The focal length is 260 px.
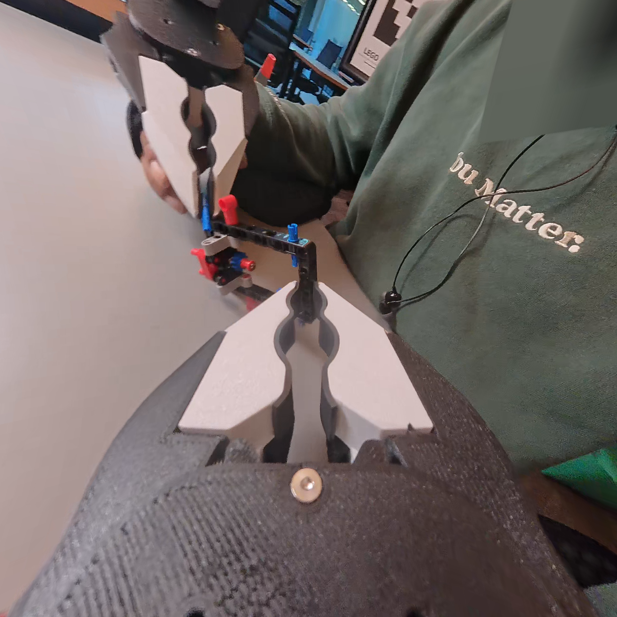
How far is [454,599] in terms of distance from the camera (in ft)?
0.124

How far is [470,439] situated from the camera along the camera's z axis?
6.2 cm

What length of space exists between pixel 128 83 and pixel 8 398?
179mm

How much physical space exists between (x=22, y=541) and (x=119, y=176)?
264 millimetres

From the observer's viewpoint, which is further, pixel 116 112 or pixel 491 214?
pixel 116 112

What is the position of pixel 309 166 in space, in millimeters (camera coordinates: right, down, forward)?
(2, -202, 369)

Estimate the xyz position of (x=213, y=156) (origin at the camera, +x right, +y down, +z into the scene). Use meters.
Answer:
(-0.062, -0.100, 0.170)

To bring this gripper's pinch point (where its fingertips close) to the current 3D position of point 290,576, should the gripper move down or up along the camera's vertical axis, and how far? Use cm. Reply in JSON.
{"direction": "down", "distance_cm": 5.6}

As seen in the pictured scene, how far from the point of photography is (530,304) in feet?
0.618

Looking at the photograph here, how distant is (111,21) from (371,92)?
0.442 meters

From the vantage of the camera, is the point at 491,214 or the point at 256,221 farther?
the point at 256,221

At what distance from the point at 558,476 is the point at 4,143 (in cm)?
177.7

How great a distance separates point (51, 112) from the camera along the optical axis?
256mm

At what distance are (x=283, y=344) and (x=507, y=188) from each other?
221mm

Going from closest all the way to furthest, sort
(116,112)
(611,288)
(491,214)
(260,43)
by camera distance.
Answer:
(611,288) < (491,214) < (116,112) < (260,43)

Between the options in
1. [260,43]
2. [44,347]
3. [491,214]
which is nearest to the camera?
[44,347]

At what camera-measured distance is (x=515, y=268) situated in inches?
7.67

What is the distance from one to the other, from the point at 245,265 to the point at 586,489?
1696mm

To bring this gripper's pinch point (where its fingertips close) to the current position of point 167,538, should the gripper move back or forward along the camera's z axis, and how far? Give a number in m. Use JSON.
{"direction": "back", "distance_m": 0.109}

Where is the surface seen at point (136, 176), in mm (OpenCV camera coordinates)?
(-168, -128, 252)

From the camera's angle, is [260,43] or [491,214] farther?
[260,43]

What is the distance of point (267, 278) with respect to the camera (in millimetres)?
243

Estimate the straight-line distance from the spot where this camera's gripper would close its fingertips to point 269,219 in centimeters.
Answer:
17.8

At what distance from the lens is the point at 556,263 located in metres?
0.180

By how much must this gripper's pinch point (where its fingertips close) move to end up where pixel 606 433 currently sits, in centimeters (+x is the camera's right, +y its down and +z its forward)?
(19.6, 9.6, 1.7)

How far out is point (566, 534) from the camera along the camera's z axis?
18.2cm

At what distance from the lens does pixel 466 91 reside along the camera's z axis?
0.232 m
